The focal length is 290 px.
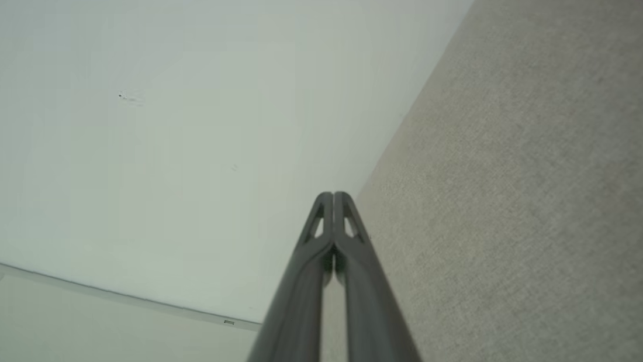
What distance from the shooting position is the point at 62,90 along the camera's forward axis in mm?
621

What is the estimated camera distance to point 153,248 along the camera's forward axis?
2.961ft

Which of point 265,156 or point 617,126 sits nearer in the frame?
point 617,126

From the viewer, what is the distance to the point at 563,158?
15.8cm

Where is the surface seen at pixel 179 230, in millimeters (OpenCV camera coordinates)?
(-418, 144, 847)

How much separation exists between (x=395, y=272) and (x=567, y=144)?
0.619 ft

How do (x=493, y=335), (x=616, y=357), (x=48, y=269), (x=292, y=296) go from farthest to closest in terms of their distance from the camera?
(x=48, y=269), (x=493, y=335), (x=616, y=357), (x=292, y=296)

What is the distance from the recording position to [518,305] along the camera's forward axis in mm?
159

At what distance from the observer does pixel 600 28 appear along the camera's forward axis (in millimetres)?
158

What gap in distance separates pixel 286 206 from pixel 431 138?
521 mm

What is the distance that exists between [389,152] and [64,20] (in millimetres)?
661

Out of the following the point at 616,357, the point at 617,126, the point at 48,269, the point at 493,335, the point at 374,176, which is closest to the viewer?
the point at 616,357

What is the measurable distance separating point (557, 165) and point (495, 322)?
10.2 centimetres

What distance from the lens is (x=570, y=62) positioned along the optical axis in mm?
172

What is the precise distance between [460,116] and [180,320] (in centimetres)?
119.5

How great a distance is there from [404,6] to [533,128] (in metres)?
0.408

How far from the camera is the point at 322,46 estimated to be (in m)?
0.536

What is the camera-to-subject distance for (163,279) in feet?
3.265

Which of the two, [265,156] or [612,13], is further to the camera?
[265,156]

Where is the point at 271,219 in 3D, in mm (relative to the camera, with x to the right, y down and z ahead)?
(-140, 104, 799)

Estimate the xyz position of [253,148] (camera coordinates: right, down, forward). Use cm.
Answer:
(-16.0, -7.7, 67.4)

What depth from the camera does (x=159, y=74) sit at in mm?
588

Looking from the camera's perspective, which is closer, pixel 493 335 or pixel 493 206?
pixel 493 335
